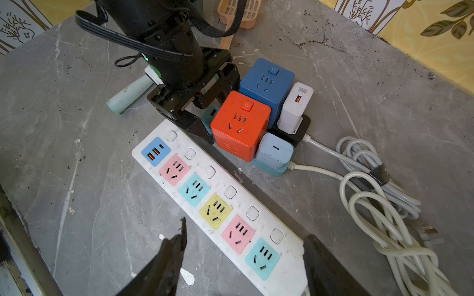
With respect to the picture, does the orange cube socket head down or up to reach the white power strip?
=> Down
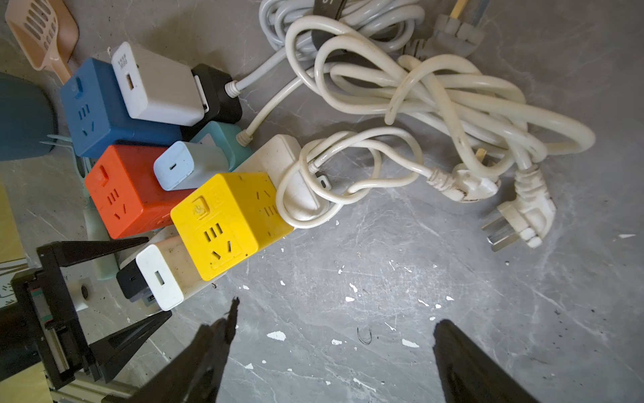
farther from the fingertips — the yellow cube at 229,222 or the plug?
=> The plug
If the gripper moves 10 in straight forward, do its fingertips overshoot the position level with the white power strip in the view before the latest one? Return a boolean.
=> True
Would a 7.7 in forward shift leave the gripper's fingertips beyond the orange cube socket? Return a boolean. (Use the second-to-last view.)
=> True
